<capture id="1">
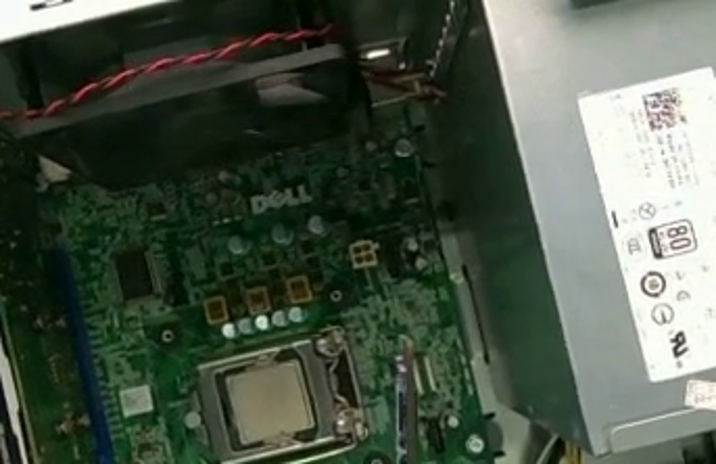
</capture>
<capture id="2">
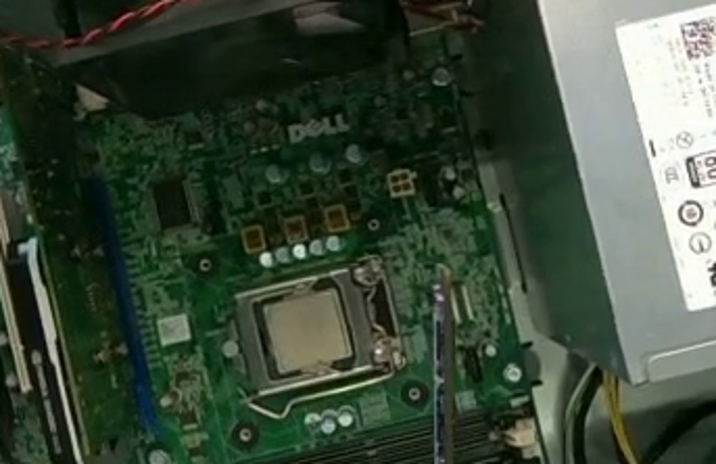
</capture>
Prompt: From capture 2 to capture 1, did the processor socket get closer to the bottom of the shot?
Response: Yes

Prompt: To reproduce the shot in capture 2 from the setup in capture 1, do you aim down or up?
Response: Down

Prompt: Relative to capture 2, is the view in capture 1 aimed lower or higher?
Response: Higher

